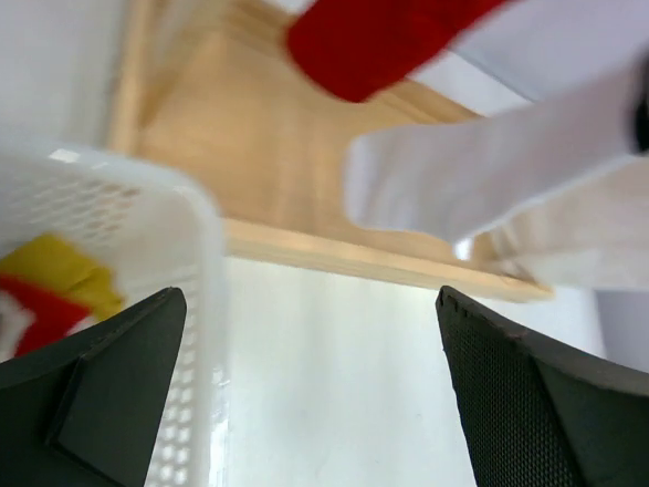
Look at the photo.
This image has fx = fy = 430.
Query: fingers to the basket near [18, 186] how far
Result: 17.8 centimetres from the fingertips.
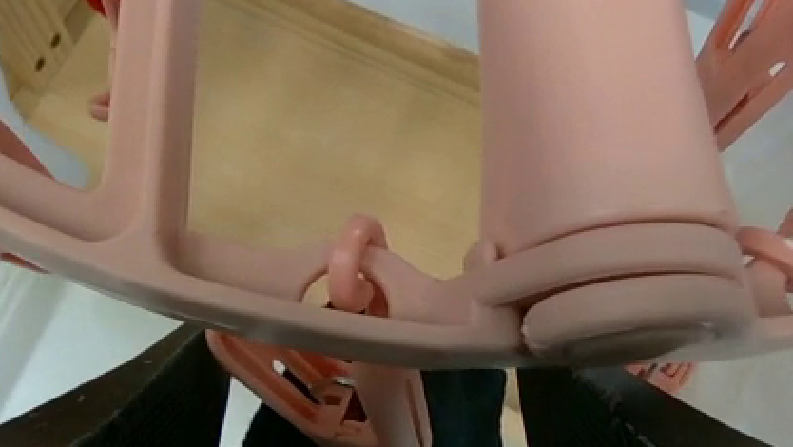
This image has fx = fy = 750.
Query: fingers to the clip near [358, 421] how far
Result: 2.4 centimetres from the fingertips.
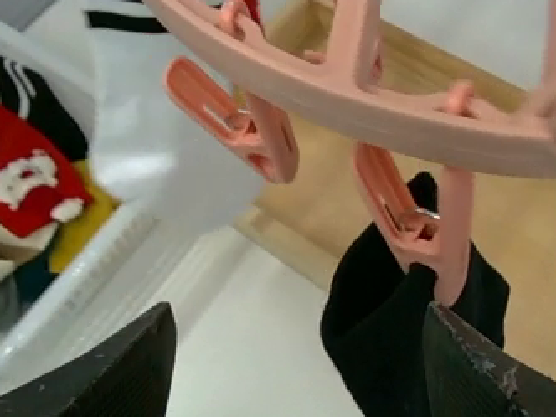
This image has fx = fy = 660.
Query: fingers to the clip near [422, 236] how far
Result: 4.9 centimetres from the fingertips.
